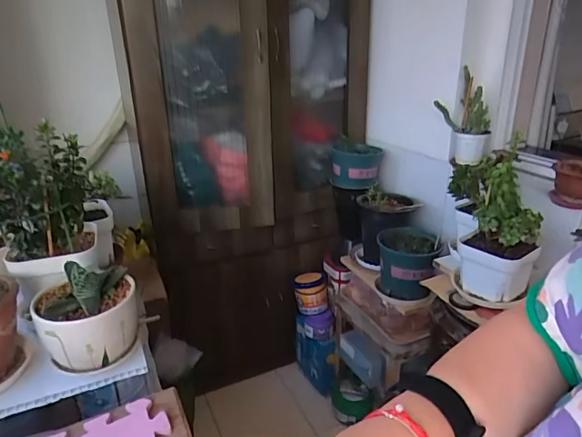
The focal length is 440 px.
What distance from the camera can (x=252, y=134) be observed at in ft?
4.67

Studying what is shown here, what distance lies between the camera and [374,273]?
4.701ft

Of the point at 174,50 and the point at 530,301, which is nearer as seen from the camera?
the point at 530,301

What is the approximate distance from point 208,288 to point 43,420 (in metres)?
0.92

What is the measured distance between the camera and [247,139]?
143.6cm

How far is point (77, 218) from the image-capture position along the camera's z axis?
76.4 centimetres

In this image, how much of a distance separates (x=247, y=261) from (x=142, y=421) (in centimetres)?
107.6

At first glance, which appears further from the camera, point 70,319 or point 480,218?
point 480,218

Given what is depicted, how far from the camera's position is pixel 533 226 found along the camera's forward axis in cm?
95.1

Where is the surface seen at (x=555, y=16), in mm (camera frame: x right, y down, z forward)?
(871, -666, 1453)

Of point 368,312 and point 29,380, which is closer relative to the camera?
point 29,380

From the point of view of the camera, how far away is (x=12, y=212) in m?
0.67

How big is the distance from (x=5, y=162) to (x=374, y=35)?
5.192 feet

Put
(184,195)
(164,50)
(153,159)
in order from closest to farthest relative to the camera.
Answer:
(164,50), (153,159), (184,195)

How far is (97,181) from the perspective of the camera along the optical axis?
1309 millimetres

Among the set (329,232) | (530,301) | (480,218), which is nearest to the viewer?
(530,301)

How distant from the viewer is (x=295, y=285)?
1.77 m

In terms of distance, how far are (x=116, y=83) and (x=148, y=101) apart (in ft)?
1.50

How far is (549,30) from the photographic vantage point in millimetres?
1442

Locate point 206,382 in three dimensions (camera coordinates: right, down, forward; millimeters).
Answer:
(-338, 655, 1762)

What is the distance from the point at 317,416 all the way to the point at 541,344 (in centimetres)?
170.2

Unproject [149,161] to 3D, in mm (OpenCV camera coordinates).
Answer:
(-428, -173, 1332)

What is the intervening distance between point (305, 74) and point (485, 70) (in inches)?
30.30
